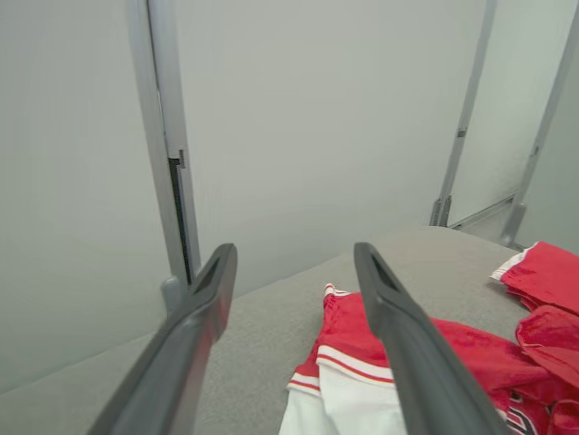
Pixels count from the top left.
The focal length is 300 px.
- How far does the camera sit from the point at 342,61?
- 0.675 meters.
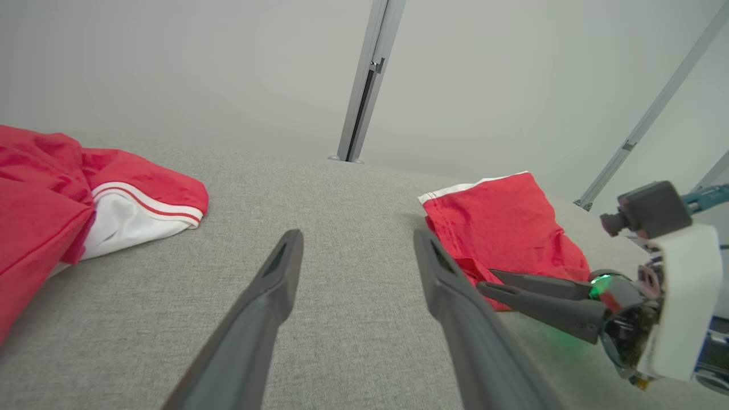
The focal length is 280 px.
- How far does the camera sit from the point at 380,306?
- 0.211 meters.
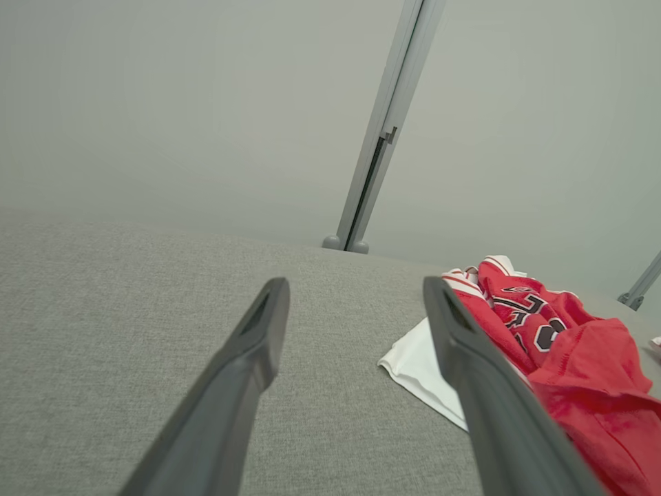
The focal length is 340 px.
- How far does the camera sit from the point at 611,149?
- 0.740 meters.
